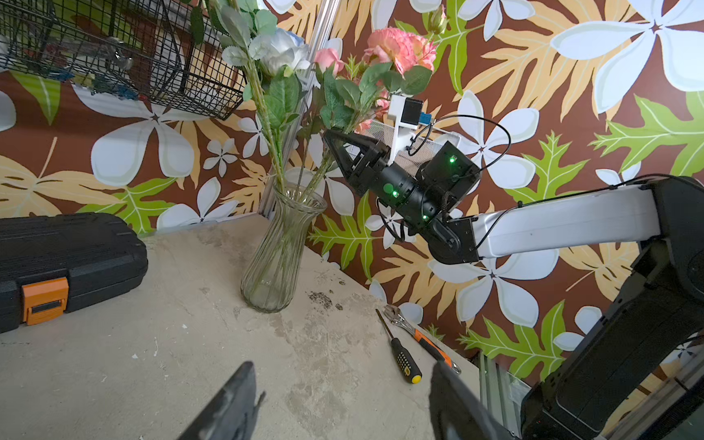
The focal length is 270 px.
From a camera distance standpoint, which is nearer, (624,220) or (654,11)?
(624,220)

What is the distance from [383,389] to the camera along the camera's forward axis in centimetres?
46.8

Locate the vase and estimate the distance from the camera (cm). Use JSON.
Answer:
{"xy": [276, 256], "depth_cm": 49.0}

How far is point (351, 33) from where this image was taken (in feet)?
2.387

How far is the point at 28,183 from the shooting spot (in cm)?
38.2

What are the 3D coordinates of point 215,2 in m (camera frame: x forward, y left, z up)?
(0.304, 0.154, 0.229)

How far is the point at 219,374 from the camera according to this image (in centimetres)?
36.7

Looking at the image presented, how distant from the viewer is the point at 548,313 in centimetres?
62.4

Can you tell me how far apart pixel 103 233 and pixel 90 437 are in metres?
0.260

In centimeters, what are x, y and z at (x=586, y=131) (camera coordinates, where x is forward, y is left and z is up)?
(55.3, -46.1, 16.4)

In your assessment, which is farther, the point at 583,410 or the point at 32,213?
the point at 32,213

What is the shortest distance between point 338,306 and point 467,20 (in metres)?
0.657

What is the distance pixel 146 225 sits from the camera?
570 mm

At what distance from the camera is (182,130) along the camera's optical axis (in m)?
0.546

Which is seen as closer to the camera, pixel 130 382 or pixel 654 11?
pixel 130 382

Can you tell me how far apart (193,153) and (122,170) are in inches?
5.50

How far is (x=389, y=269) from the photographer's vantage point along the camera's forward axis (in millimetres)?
769

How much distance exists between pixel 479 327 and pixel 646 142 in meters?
0.476
